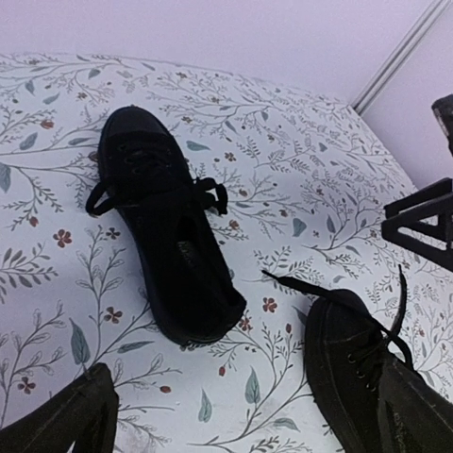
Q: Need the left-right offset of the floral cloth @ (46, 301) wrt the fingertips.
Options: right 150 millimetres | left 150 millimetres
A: left 150 millimetres
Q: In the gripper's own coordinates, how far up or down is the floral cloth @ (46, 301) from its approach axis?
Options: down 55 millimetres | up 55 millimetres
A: down 55 millimetres
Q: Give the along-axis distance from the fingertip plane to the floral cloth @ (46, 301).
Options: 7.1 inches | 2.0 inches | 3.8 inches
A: 3.8 inches
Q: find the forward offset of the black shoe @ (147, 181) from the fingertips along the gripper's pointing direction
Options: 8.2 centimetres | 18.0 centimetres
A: 18.0 centimetres
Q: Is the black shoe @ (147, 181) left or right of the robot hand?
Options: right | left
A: left
